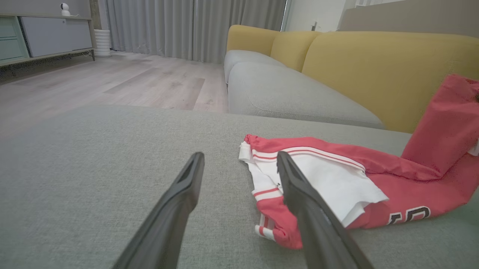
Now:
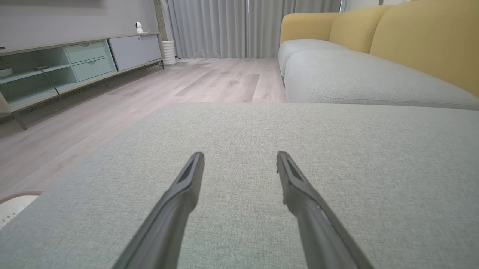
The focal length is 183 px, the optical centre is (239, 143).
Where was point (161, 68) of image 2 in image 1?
[91, 59]
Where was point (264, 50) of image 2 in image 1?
[210, 56]
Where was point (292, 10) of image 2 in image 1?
[239, 20]
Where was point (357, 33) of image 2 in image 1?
[292, 52]
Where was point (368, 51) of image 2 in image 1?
[300, 70]
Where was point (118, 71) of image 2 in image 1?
[31, 57]
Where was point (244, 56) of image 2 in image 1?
[190, 59]
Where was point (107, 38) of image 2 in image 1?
[18, 15]
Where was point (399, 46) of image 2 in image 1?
[323, 69]
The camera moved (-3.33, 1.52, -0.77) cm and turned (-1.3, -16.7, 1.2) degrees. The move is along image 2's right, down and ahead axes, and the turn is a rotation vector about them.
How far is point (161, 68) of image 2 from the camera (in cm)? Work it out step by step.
In image 1: (91, 59)
Lens distortion: too large to triangulate
Depth ≈ 279.0 cm
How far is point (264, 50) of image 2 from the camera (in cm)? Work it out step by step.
In image 1: (210, 56)
Lens distortion: small
Corrected for the turn = (210, 56) rotated by (1.3, 16.7, -1.2) degrees = (262, 51)
Shift in x = 262 - 264 = -2 px, too small to triangulate
Depth ≈ 332.9 cm
